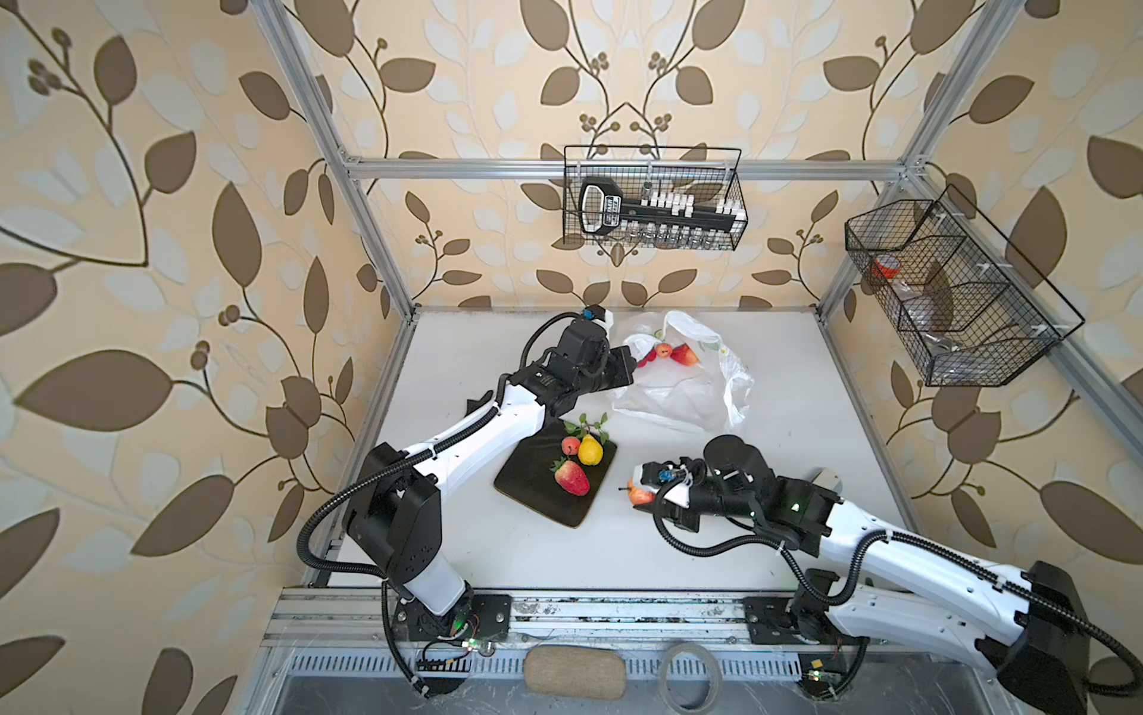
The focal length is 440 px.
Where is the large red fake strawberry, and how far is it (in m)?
(572, 478), 0.867 m
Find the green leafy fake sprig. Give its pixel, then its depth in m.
(581, 429), 0.963 m
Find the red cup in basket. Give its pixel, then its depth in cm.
(886, 264), 89.0 cm
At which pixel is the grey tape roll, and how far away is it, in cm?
(664, 664), 70.7 cm
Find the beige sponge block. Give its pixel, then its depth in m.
(575, 665), 0.681 m
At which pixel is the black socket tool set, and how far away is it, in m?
(667, 217), 0.847 m
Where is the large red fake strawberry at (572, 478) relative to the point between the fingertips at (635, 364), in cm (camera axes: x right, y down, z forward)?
-12.0, 22.7, 4.3
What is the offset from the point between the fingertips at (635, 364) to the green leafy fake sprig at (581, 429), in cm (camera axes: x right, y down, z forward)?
-10.3, 14.6, 13.9
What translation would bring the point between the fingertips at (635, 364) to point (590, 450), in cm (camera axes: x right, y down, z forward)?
-8.5, 17.9, 7.8
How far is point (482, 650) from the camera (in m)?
0.716
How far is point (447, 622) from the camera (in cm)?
65.4
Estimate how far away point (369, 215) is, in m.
1.033
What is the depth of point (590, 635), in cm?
74.1
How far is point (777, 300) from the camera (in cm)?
124.1
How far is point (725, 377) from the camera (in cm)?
77.3
